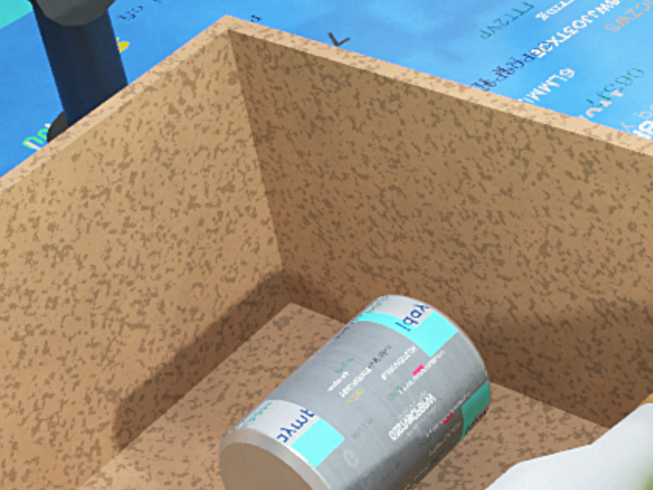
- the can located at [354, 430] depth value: 812 millimetres.
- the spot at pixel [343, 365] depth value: 834 millimetres.
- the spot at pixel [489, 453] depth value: 892 millimetres.
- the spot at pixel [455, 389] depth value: 845 millimetres.
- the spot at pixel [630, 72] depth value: 1135 millimetres.
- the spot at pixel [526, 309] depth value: 881 millimetres.
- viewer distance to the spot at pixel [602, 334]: 855 millimetres.
